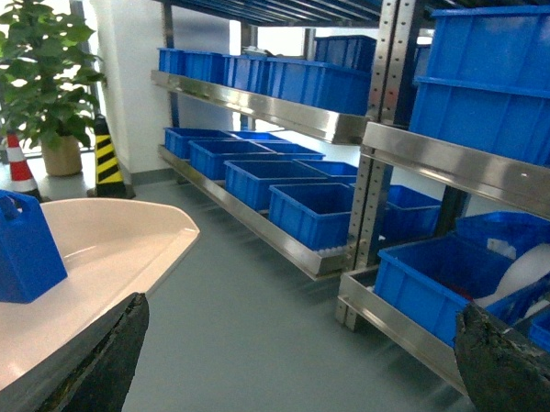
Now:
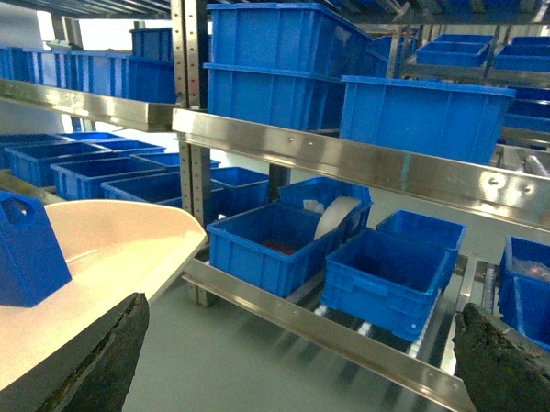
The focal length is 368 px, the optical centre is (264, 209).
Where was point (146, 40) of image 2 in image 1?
[331, 48]
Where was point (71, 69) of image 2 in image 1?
[263, 74]
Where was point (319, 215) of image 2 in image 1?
[510, 260]
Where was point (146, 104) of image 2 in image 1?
[336, 114]
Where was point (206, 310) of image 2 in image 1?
[351, 334]
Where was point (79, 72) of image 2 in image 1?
[271, 78]
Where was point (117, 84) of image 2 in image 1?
[308, 92]
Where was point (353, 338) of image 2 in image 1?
out of view
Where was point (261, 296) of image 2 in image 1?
[432, 344]
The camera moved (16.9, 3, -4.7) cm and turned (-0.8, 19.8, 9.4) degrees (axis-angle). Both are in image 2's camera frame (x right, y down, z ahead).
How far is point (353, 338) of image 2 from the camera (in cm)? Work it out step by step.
Match in image 1: out of view, so can't triangulate
Depth: about 105.9 cm
